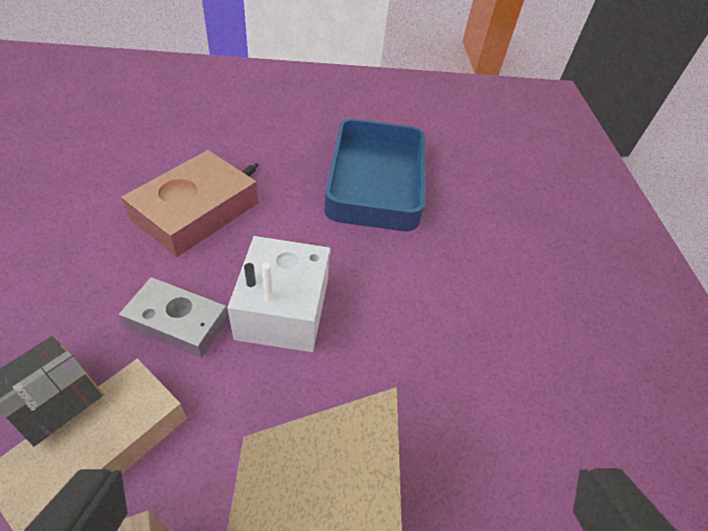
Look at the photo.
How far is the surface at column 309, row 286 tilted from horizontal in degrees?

Approx. 0 deg.

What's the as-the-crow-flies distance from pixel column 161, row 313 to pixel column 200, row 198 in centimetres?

Approx. 15.0 cm.

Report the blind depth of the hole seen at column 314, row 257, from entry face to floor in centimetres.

Approx. 0.9 cm.

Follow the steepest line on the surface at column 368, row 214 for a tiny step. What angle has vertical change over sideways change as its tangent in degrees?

Approx. 90 deg.

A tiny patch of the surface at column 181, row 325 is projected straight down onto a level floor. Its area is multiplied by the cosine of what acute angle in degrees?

Approx. 0 deg.

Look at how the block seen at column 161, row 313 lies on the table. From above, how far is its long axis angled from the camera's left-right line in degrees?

Approx. 21 deg.

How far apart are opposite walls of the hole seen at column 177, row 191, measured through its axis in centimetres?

Approx. 4.3 cm.

